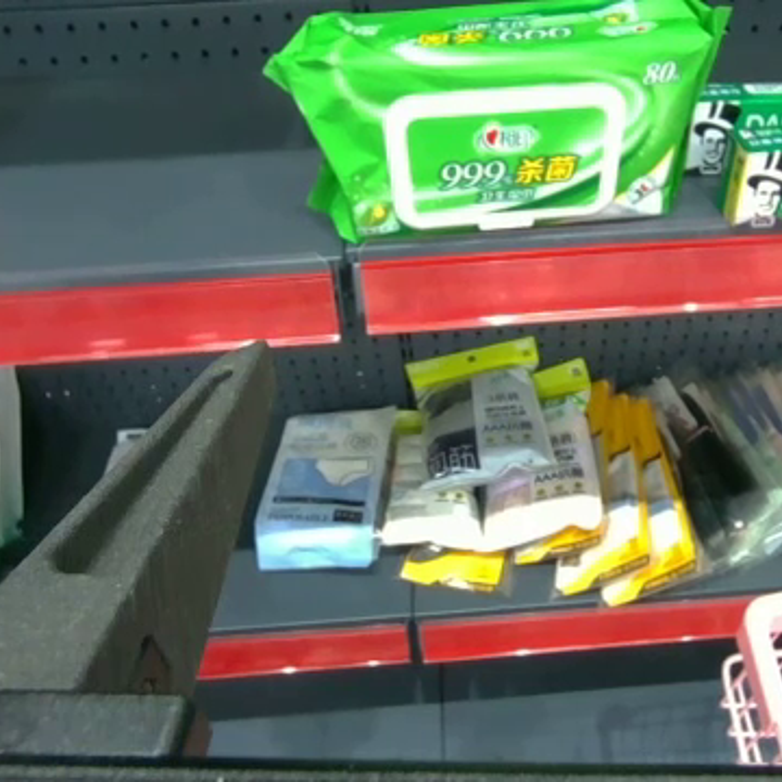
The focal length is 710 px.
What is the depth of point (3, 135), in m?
0.50
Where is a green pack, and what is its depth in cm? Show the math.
Location: (498, 111)
Opposite edges: (310, 128), (692, 106)
Span in the image = √((692 - 310)² + (128 - 106)²) = 383 px
Physical span ≈ 18.1 cm
Depth = focal length · physical span / span in the image = 710 · 18.1 / 383 = 33.6 cm
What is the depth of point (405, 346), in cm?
78.3
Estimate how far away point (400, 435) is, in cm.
77.7
